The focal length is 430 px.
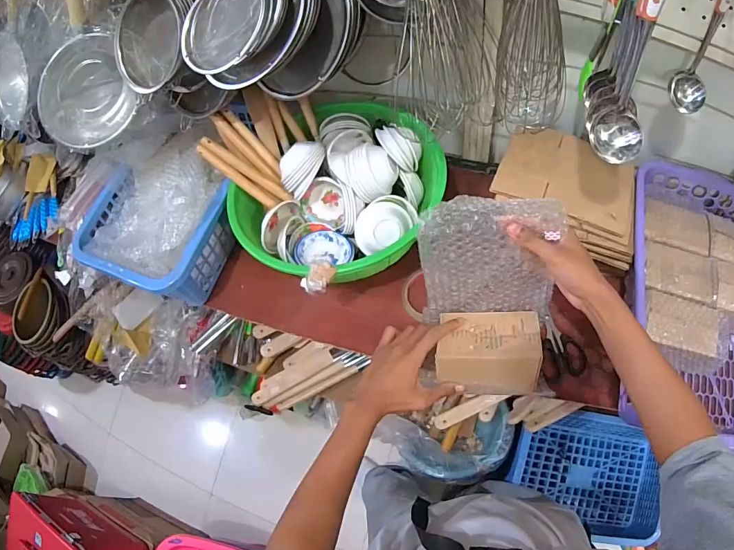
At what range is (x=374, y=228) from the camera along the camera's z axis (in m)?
0.618

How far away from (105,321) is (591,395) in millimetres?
1223

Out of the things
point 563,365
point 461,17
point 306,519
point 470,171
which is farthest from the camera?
point 470,171

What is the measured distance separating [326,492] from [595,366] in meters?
0.447

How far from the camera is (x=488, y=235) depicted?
0.467 meters

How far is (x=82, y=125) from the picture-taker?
55.8 centimetres

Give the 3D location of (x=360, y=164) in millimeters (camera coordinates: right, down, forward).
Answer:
(-12, -163, 618)

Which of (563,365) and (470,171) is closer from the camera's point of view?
(563,365)

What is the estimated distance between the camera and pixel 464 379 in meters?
0.526

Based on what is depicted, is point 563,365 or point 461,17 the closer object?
point 461,17

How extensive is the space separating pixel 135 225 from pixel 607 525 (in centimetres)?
127.1

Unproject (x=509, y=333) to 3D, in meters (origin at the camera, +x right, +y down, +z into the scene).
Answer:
(0.181, 0.075, 0.519)

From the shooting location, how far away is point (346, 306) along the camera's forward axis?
2.323 ft

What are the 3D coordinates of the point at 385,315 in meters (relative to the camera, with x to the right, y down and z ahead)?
(0.030, 0.068, 0.707)

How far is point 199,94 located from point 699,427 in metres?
0.803

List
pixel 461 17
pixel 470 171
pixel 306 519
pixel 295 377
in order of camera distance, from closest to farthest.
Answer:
1. pixel 306 519
2. pixel 461 17
3. pixel 470 171
4. pixel 295 377

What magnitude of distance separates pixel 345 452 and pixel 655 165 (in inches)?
26.10

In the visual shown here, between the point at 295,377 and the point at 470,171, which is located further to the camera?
the point at 295,377

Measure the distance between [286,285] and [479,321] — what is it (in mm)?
344

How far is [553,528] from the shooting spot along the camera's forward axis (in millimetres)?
401

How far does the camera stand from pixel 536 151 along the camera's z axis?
605 mm

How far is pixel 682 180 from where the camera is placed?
1.949ft

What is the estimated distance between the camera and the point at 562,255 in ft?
1.416
